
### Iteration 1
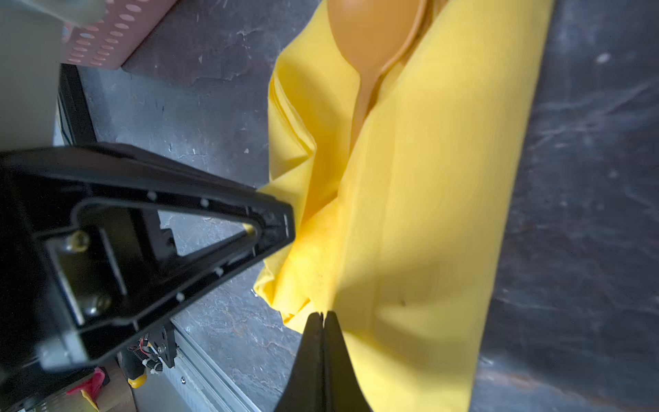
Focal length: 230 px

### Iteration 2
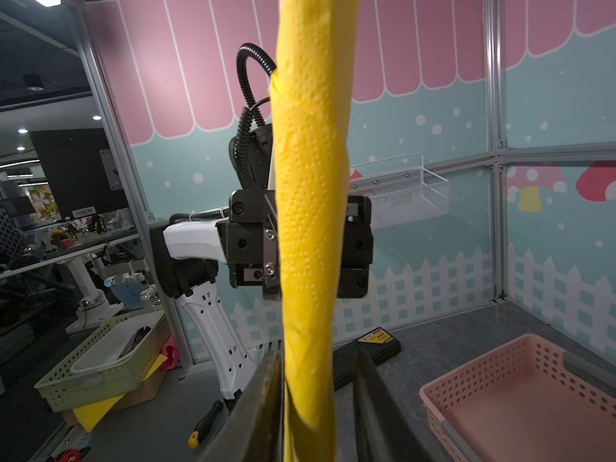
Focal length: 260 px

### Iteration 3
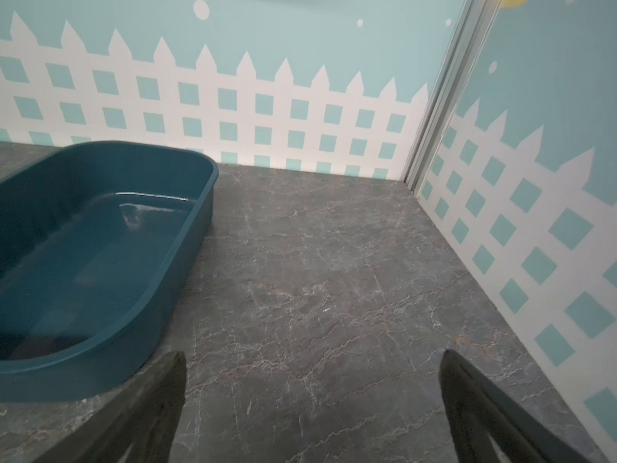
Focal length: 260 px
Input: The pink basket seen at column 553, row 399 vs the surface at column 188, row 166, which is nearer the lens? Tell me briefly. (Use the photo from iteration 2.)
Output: The pink basket seen at column 553, row 399 is in front.
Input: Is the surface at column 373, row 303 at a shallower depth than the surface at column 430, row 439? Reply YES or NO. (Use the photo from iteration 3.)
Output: NO.
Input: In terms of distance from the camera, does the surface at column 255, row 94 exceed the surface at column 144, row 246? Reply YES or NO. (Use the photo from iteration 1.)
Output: YES.
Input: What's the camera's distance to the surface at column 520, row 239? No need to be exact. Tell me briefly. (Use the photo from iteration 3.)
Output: It's roughly 31 centimetres from the lens.
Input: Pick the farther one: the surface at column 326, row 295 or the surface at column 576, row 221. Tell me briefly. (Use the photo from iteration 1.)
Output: The surface at column 326, row 295 lies farther out.
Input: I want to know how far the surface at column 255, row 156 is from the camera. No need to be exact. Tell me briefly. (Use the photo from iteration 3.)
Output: Somewhere near 49 centimetres.
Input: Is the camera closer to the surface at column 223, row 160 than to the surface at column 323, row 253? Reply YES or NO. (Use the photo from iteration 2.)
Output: NO.
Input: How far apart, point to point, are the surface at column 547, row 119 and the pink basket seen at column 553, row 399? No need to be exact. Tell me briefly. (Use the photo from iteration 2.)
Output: I get 58 centimetres.
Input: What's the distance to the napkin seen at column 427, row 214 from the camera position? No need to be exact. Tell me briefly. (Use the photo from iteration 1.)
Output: I'd estimate 8 centimetres.
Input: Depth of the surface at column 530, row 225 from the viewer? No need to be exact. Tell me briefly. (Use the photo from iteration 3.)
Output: 30 centimetres from the camera.
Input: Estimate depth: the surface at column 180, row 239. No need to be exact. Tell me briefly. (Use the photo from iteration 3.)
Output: The camera is 20 centimetres from the surface at column 180, row 239.
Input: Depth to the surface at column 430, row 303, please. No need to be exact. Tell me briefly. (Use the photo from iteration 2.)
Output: Looks like 85 centimetres.
